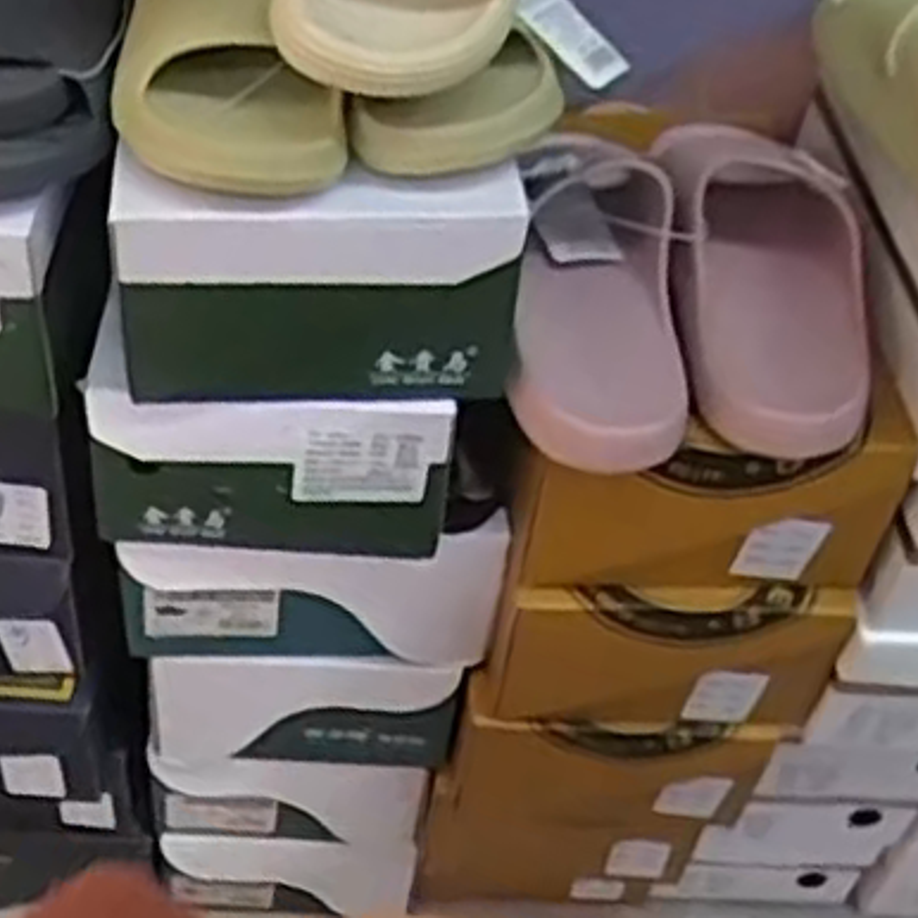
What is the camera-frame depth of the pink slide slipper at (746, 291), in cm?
74.8
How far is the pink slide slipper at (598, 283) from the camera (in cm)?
73.0
